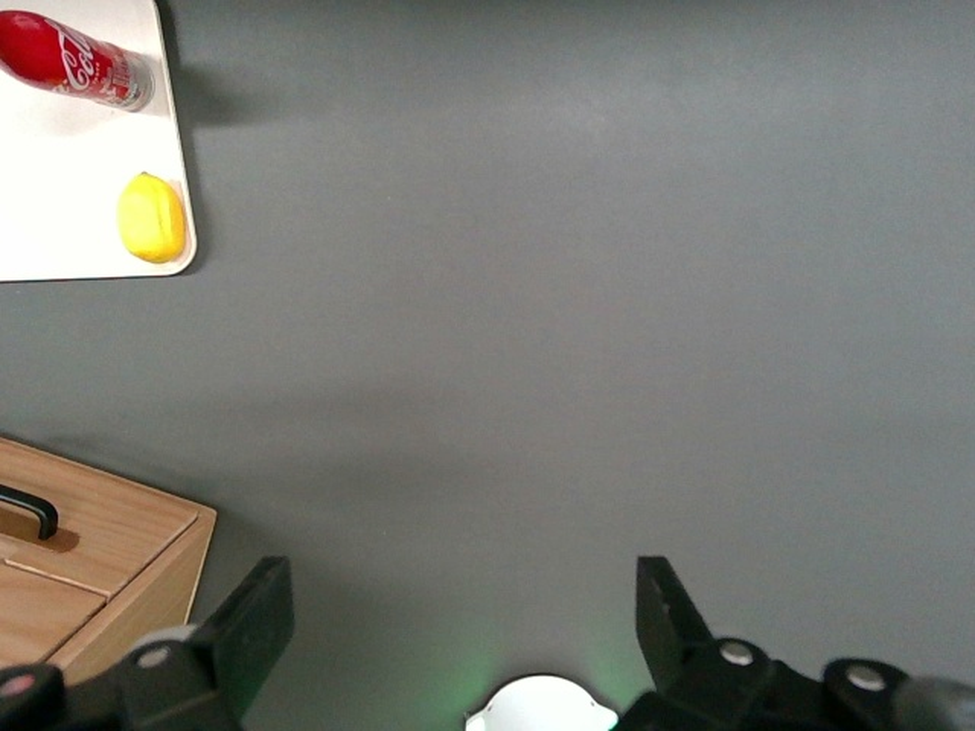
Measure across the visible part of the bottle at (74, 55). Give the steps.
Real size ≈ 5.0 cm
Edge pixels: (62, 94), (82, 33)
Size in pixels = √((82 − 62)² + (94 − 33)²) = 64 px
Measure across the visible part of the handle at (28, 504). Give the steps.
Real size ≈ 5.7 cm
Edge pixels: (10, 488), (56, 530)
Size in pixels = √((56 − 10)² + (530 − 488)²) = 62 px
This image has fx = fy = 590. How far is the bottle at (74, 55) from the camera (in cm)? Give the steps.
Distance = focal length × real size / size in pixels = 590 × 5.0 / 64 = 46.1 cm
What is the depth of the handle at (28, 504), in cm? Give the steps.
Distance = focal length × real size / size in pixels = 590 × 5.7 / 62 = 54.2 cm
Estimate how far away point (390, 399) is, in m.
0.631
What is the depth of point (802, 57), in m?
0.545
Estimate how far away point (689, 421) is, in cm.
63.7
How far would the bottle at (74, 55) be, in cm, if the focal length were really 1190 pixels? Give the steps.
Distance = focal length × real size / size in pixels = 1190 × 5.0 / 64 = 93.0 cm
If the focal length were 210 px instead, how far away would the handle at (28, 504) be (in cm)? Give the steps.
Distance = focal length × real size / size in pixels = 210 × 5.7 / 62 = 19.3 cm
